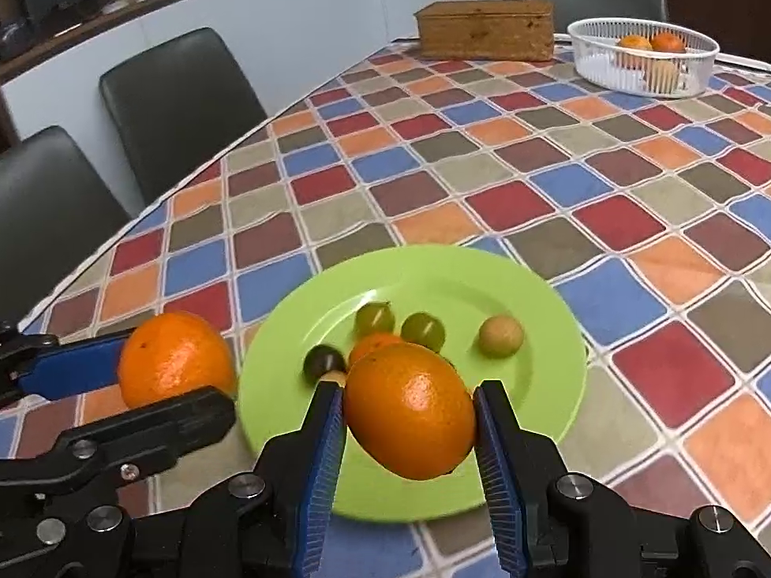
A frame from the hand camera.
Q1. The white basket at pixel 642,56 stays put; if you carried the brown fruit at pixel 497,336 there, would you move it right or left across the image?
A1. Right.

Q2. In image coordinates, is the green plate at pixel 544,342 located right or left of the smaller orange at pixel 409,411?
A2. Right.

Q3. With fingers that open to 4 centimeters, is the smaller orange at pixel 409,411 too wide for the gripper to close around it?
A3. No.

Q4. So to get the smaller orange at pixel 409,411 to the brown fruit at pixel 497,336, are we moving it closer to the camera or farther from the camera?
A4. Farther.

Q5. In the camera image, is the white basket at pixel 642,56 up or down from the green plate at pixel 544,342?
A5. Up.

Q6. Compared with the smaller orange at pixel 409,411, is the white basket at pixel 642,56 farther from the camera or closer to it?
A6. Farther.

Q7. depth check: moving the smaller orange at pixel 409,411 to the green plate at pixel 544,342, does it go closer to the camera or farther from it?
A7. Farther.

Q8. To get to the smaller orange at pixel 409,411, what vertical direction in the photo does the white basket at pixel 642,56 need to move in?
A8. Down.

